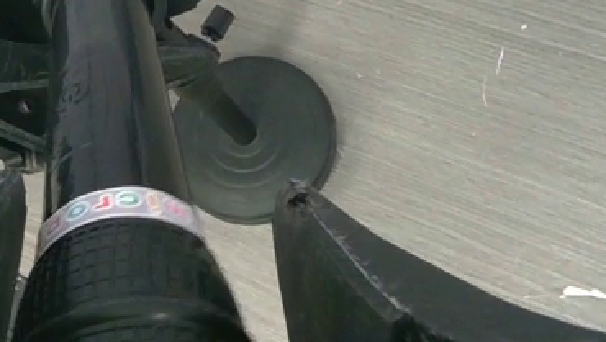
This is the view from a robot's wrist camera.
In this image, the depth of the spot at pixel (27, 319) is roughly 10 cm.
The spot at pixel (290, 259) lies at roughly 13 cm from the camera.
The spot at pixel (85, 184) is at a depth of 13 cm.
The camera is separated from the spot at pixel (30, 18) by 28 cm.
From the viewpoint of this photo, the spot at pixel (254, 239) is 49 cm away.
A straight line from the spot at pixel (85, 184) to the spot at pixel (290, 259) would be 4 cm long.
